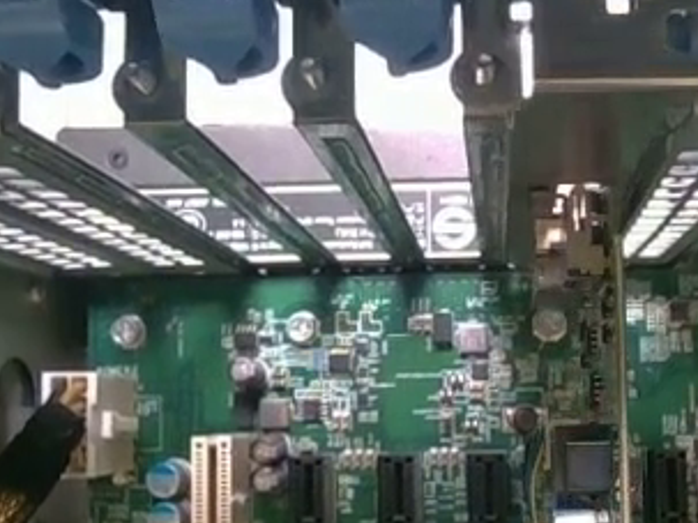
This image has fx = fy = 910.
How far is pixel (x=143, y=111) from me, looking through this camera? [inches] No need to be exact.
It's about 5 in away.
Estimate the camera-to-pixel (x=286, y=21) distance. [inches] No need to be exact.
Pixel (x=286, y=21) sits about 4 in away.
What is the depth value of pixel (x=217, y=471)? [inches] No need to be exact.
Pixel (x=217, y=471) sits about 8 in away.
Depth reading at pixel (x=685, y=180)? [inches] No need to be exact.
5 in, roughly.
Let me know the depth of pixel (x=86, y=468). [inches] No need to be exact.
It's about 8 in away.
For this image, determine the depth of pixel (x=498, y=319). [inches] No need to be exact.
8 in, roughly.
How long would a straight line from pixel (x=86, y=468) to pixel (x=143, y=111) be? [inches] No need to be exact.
4 in or so.
